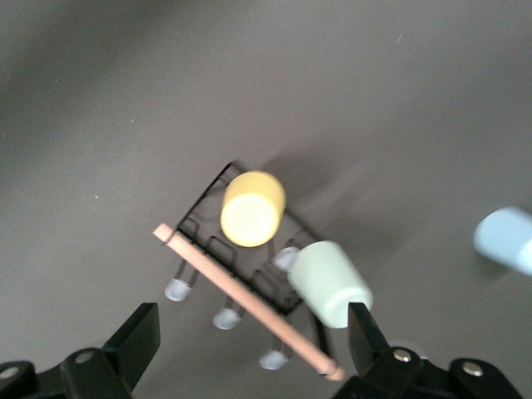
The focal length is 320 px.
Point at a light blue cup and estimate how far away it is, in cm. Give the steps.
Location: (504, 238)
Endpoints: (502, 209), (502, 264)
Size in the image = 264 - 209 = 55 px
True size ≈ 8.3 cm
Distance from the camera = focal length · true size / size in the image = 320 · 8.3 / 55 = 48.3 cm
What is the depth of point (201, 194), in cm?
47.1
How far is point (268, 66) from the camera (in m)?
0.430
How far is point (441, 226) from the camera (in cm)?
48.7
